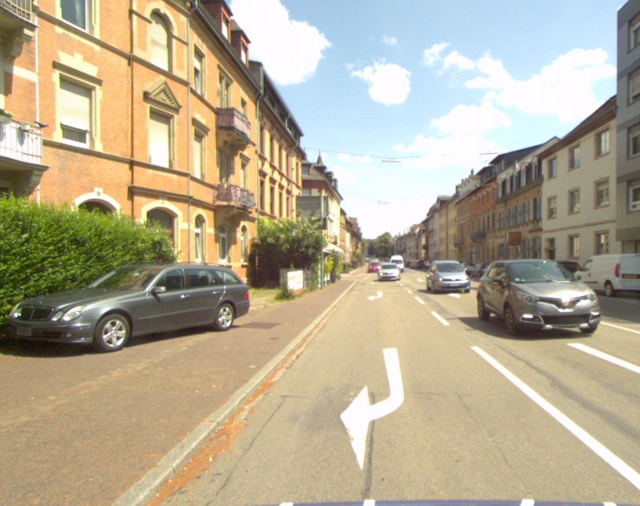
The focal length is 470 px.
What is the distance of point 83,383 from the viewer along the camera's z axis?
6.53 metres

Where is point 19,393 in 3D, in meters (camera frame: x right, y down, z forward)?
(-3.61, 1.73, 6.14)

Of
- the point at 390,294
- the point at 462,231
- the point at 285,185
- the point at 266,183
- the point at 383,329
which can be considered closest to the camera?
the point at 383,329

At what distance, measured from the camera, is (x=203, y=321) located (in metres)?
9.81

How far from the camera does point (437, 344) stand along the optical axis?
29.8 ft

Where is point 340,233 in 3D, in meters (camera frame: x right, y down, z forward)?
(4.07, -3.21, 79.89)

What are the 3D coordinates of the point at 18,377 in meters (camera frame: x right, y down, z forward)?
(-4.08, 1.73, 6.93)

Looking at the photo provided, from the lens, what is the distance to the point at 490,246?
5372 cm

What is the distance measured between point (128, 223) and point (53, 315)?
5.51 metres

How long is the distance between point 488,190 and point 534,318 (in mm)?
49739

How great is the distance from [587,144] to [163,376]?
98.7 ft

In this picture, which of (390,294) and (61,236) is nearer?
(61,236)

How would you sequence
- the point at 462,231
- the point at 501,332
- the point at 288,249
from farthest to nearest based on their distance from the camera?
the point at 462,231
the point at 288,249
the point at 501,332

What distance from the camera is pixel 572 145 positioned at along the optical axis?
100 feet

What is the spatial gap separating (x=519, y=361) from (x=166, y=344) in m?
6.60

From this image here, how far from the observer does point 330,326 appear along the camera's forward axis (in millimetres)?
12664

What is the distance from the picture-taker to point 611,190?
25.1 meters

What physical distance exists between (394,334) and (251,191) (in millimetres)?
17668

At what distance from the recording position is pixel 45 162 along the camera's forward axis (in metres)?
13.5

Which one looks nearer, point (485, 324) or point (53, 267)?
point (53, 267)

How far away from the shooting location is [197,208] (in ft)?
63.2

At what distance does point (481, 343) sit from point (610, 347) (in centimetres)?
230

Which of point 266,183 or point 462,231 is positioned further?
point 462,231
